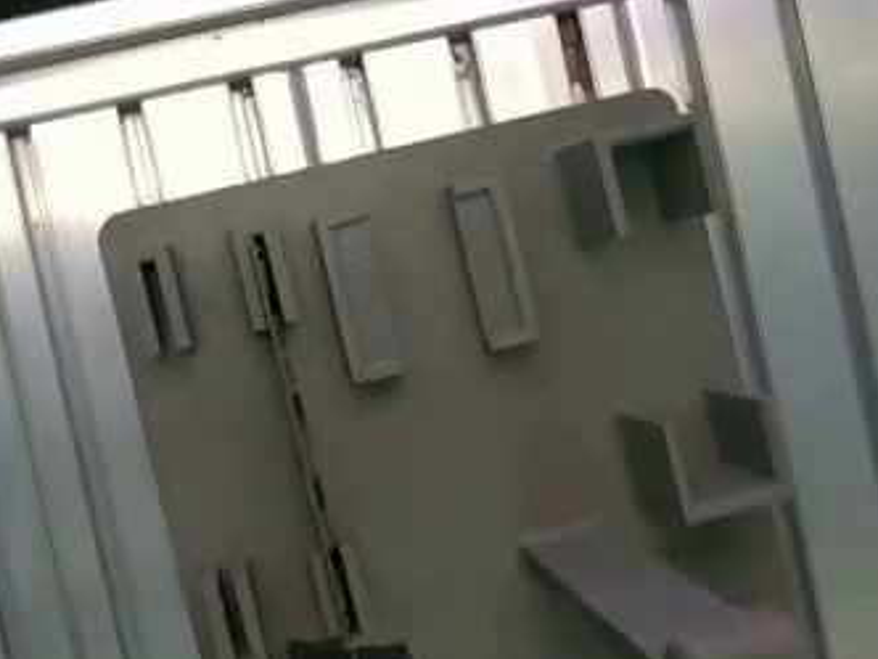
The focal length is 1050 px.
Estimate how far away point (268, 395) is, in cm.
36.0
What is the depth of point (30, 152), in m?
0.370
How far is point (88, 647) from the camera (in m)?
0.364
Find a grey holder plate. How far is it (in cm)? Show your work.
Position in the image: (554, 469)
Edge pixels: (178, 550), (772, 408)
Span in pixels = sqrt((772 - 178)^2 + (550 - 408)^2) = 611 px
Actual span: about 20.0 cm
Distance = focal length * actual span / span in pixels = 1050 * 20.0 / 611 = 34.4 cm
